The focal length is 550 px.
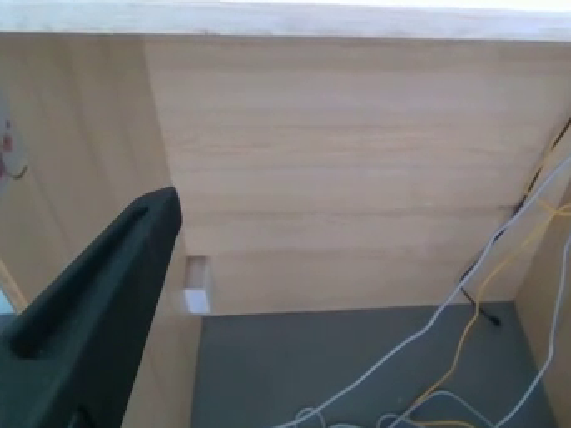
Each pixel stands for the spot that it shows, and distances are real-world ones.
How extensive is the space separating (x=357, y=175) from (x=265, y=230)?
0.211 meters

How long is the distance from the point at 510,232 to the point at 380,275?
0.285 meters

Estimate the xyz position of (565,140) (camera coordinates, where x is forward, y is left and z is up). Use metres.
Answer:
(0.927, -0.490, 0.128)

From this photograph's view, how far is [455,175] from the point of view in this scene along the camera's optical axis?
0.987m

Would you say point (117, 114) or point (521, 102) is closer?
point (117, 114)

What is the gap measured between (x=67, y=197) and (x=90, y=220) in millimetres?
60

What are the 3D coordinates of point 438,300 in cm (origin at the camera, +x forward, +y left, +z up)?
(125.3, -35.7, -20.1)

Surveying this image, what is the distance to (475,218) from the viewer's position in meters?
1.068

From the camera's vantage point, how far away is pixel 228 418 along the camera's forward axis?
1110mm

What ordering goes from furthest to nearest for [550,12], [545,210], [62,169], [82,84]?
[545,210], [82,84], [62,169], [550,12]

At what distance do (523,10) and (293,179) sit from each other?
747 mm

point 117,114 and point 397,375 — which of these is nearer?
point 117,114

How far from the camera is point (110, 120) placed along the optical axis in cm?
64.9

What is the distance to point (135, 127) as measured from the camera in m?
0.757

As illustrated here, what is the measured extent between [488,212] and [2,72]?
0.885 metres

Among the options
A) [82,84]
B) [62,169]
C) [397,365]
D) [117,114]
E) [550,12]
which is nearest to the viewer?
[550,12]

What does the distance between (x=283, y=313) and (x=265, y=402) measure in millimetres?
206

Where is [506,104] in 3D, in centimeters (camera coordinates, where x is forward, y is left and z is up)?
(88.2, -36.4, 17.9)

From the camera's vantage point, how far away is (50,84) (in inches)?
19.10

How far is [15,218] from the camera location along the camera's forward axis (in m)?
0.407

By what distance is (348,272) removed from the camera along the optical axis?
3.837ft

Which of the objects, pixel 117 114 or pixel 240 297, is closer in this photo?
pixel 117 114

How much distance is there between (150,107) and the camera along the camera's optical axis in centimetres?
83.8
